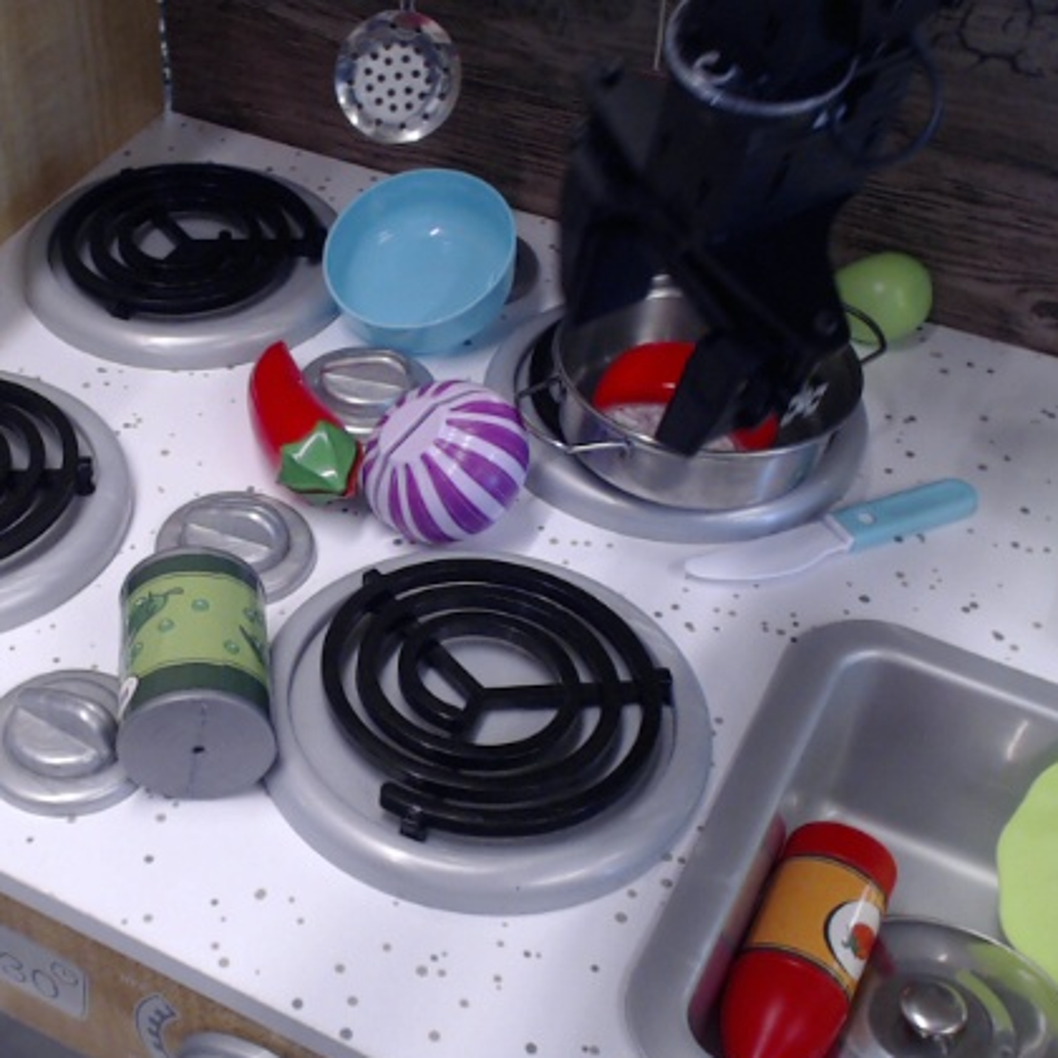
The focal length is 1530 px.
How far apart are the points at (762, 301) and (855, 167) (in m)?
0.042
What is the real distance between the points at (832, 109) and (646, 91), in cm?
6.2
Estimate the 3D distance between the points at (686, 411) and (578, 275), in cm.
5.3
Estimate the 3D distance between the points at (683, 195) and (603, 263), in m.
0.059
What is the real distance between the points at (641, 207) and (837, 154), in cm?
5.4
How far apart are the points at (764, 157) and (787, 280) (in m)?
0.031
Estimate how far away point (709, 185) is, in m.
0.348
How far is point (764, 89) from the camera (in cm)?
32.1
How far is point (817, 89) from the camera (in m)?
0.324
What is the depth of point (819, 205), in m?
0.367
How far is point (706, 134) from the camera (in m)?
0.341
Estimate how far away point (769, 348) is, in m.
0.362
